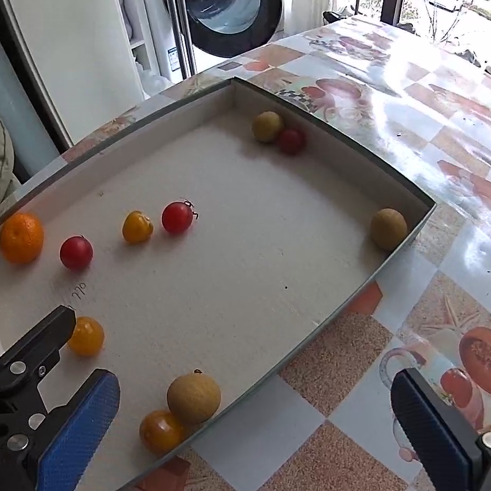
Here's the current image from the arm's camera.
If the two were slid sideways, each keeping its distance from the camera, until they overlapped in the picture, which of the tan oval fruit located at column 193, row 397 or the yellowish fruit located at column 266, row 125 would be on top?
=> the tan oval fruit
If they were exactly equal in size, which would fill more of the frame: the yellowish fruit located at column 266, row 125 or the tan oval fruit located at column 193, row 397?
=> the tan oval fruit
